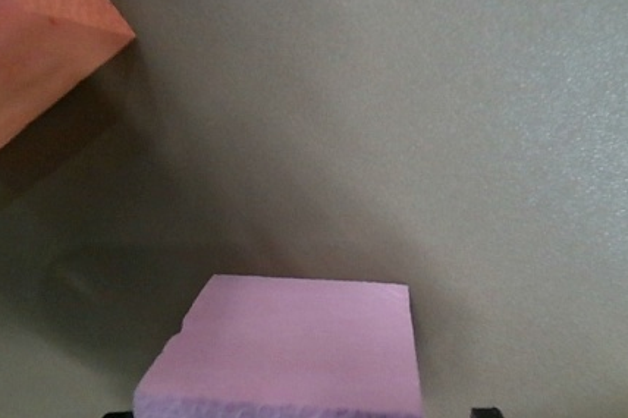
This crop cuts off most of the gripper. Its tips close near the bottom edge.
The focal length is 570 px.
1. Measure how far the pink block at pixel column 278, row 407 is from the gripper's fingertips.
5.5 centimetres
